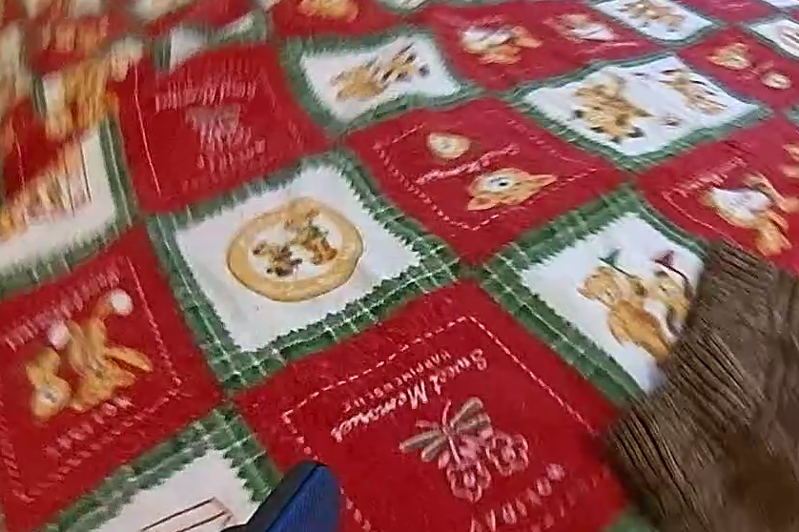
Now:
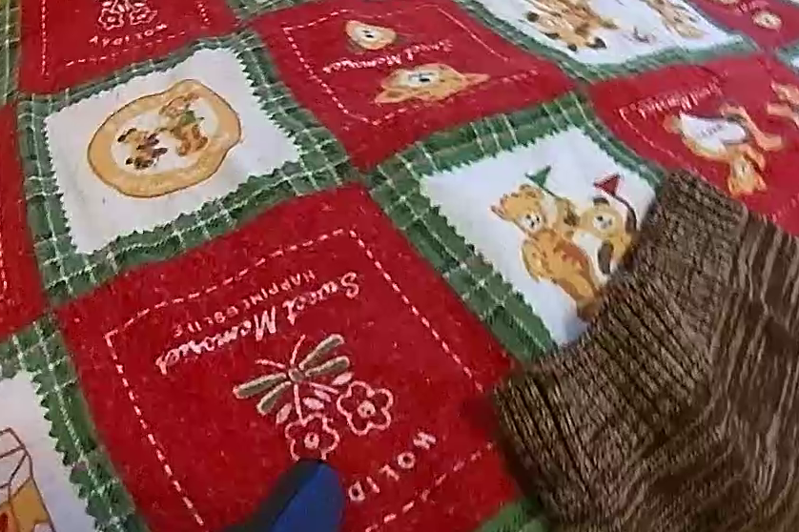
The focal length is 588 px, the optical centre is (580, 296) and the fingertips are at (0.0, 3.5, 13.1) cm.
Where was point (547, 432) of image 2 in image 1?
[651, 457]
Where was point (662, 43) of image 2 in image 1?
[689, 124]
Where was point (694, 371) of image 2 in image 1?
[749, 401]
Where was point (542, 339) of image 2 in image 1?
[633, 389]
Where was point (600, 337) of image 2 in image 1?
[679, 383]
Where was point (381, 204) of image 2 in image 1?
[491, 294]
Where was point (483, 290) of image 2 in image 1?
[584, 356]
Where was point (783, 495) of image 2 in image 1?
out of view
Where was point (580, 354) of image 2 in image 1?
[665, 397]
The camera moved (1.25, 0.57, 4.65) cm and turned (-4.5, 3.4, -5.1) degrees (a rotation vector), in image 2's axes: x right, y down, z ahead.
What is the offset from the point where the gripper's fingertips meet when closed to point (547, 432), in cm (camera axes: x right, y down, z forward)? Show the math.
In image 1: (651, 457)
Lens distortion: small
With the camera's turn undone = (651, 457) rotated by (4.5, -3.4, 5.1) degrees = (603, 412)
Disparity in x = 603 − 547 = 56 px
Pixels from centre = 603 − 580 = 23 px
Depth = (focal length × move right − pixels from centre × move ahead) ÷ disparity = (588 × 1.25 − 23 × 4.65) ÷ 56 = (735 − 106.95) ÷ 56 = 628.05 ÷ 56 = 11.2 cm
Right of the camera = (x − centre x) × depth ÷ focal length = (547 − 580) × 11.2 ÷ 588 = -0.6 cm
Down from the camera = (y − centre y) × depth ÷ focal length = (432 − 296) × 11.2 ÷ 588 = 2.6 cm
Offset = (right, down, depth) − fingertips = (-0.6, 2.6, 11.2) − (0.0, 3.5, 13.1) = (-0.6, -0.9, -1.9) cm
Between the fingers? maybe
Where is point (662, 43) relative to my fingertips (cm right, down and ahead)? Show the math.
In image 1: (689, 124)
Lens distortion: too large to triangulate
Depth by eye ≈ 26.3 cm
Right of the camera ≈ 3.9 cm
Down from the camera ≈ -12.2 cm
Offset = (right, down, depth) − fingertips = (3.9, -12.2, 26.3) − (0.0, 3.5, 13.1) = (3.9, -15.7, 13.2) cm
Between the fingers? no
